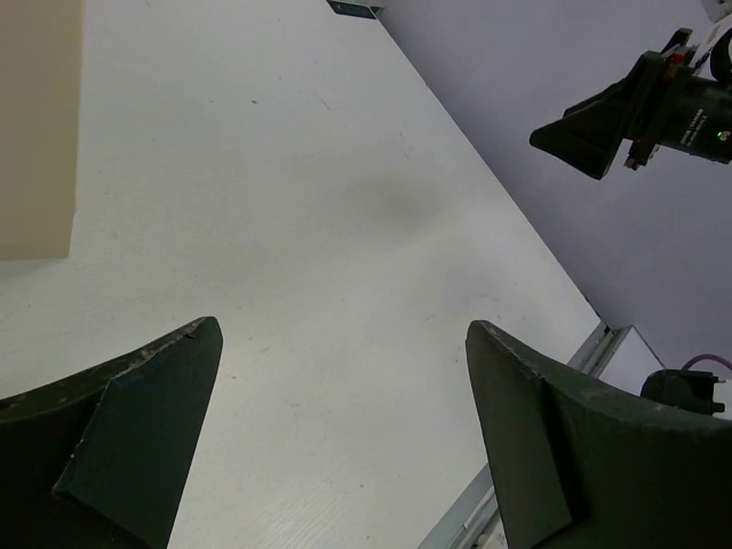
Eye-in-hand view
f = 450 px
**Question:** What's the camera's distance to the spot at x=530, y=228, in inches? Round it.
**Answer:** 29 in

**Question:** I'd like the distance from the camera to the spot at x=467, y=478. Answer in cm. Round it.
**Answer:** 43 cm

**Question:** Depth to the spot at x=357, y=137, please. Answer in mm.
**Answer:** 608 mm

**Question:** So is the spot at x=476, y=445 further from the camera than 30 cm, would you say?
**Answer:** yep

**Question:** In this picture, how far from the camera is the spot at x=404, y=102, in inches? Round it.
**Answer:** 28 in

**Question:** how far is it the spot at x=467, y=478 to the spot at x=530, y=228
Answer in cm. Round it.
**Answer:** 46 cm

